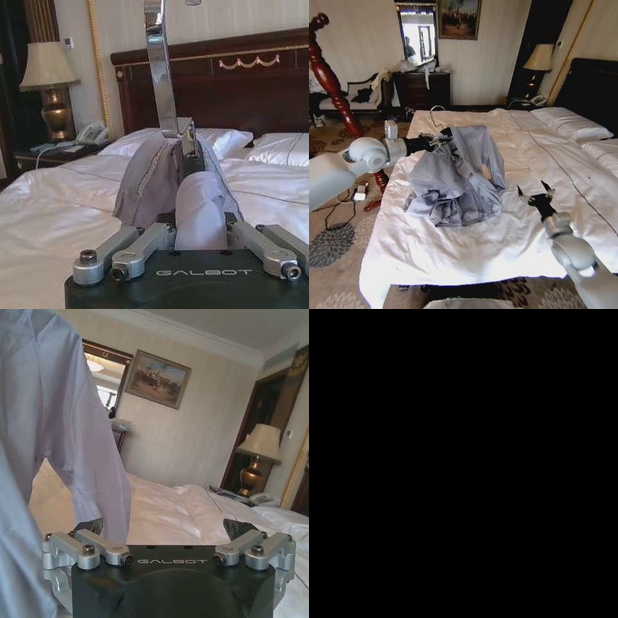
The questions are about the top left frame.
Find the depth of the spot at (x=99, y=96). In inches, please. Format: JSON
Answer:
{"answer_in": 106.3}
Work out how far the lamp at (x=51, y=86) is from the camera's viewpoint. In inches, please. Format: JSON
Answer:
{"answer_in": 99.3}
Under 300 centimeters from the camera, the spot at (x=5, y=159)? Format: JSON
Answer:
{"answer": false}
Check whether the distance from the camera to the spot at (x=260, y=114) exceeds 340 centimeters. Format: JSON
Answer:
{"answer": false}
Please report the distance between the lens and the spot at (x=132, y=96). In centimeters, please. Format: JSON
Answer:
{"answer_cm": 245.9}
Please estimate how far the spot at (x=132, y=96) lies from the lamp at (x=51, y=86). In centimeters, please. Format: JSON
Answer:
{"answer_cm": 58.2}
